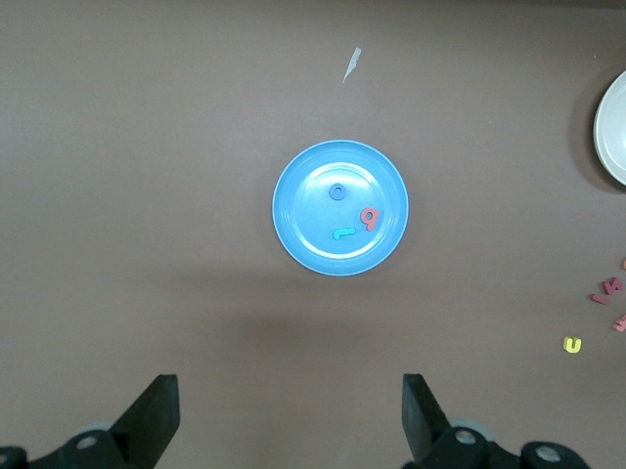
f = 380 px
[request] What's the distance to the blue plate at pixel (303, 235) from the camera position? Roughly is fine.
[reply] 57 cm
[request] Estimate the camera's range to pixel (32, 322). Roughly is fine.
[reply] 58 cm
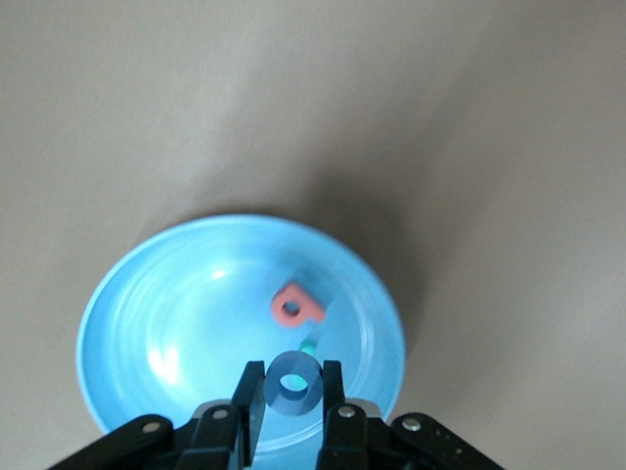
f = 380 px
[request] What's the distance to pixel (243, 380) from the camera position? Roughly is fine.
[reply] 14 cm
[request] Estimate the camera's range to the blue plate at pixel (148, 313). Roughly is fine.
[reply] 24 cm
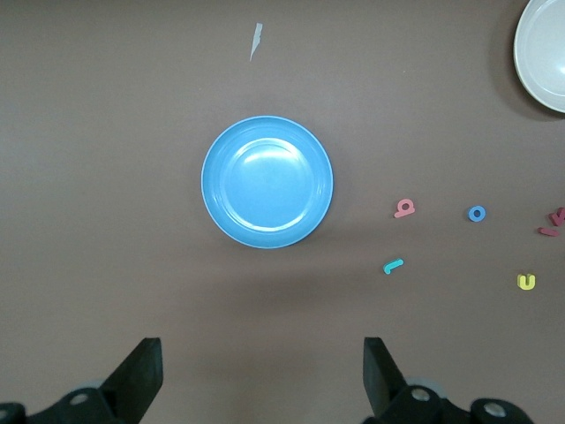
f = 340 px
[request] What's the distance to the blue plate at pixel (267, 181) from the camera position? Roughly is fine.
[reply] 53 cm
[request] Estimate the camera's range to pixel (139, 15). Roughly is fine.
[reply] 51 cm
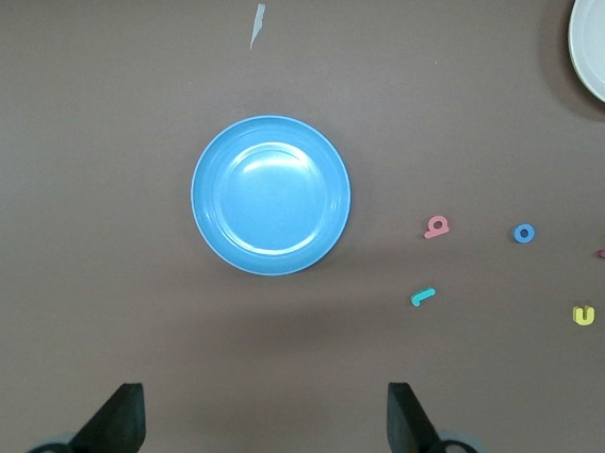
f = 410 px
[request] What's the distance to pixel (379, 415) from the camera position? Roughly is fine.
[reply] 57 cm
[request] Estimate the camera's range to the blue plate at pixel (271, 195). Roughly is fine.
[reply] 53 cm
